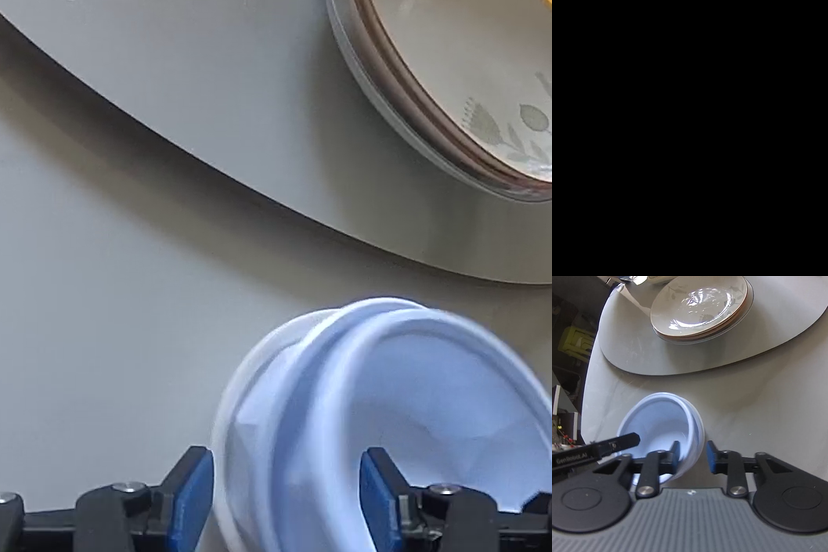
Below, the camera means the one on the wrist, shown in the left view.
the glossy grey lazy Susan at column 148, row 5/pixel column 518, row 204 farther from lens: pixel column 518, row 204
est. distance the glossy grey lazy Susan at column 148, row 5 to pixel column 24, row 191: 106 millimetres
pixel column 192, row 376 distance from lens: 235 millimetres
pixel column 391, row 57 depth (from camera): 243 millimetres
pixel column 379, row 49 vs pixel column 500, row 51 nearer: pixel column 379, row 49
